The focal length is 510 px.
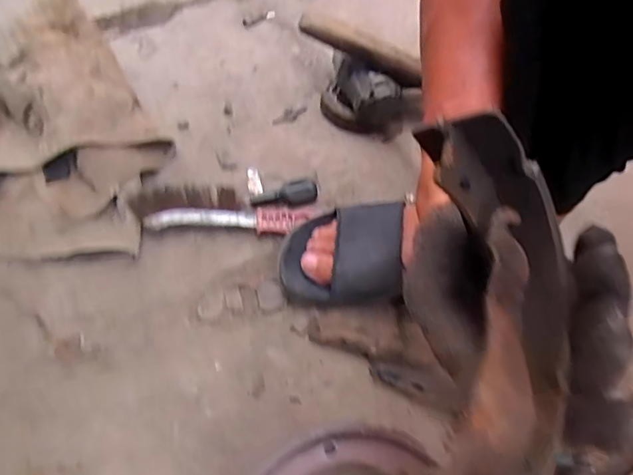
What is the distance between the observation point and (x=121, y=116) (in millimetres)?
620

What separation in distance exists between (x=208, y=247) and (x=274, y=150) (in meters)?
0.17

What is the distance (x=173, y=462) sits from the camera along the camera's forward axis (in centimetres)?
46.9

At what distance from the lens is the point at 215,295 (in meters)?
0.55

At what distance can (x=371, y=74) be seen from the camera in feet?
2.05

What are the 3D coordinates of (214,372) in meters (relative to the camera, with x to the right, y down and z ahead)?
(-0.103, 0.136, 0.514)

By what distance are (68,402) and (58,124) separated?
0.30 meters

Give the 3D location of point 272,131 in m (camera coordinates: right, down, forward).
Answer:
(-0.059, -0.141, 0.676)

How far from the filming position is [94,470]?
0.46 metres

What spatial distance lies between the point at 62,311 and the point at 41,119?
235 mm

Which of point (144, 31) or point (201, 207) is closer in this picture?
point (201, 207)

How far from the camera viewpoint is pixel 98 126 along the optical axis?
0.58m

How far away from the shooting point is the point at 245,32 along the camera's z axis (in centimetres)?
78.3

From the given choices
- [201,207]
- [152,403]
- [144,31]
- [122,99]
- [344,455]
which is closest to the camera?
[344,455]

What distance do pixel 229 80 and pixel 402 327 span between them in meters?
0.43

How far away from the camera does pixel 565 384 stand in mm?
236

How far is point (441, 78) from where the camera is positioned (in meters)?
0.31

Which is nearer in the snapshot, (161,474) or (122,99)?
(161,474)

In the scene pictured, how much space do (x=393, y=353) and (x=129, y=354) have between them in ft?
0.88

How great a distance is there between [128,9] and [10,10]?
0.18 metres

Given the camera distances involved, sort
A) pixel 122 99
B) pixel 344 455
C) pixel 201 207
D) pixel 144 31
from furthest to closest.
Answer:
pixel 144 31 > pixel 122 99 > pixel 201 207 > pixel 344 455

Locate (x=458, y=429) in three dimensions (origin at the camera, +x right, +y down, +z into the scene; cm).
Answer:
(6.1, 8.2, 21.8)
